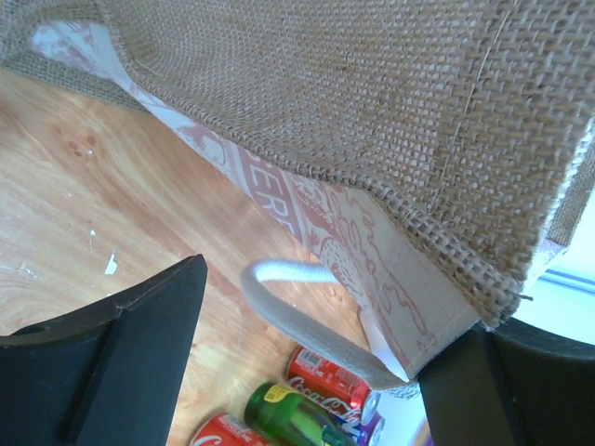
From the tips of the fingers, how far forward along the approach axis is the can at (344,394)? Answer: ~4.1 cm
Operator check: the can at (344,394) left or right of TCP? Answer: right
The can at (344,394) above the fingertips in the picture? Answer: no
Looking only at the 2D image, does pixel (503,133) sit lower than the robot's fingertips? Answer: no
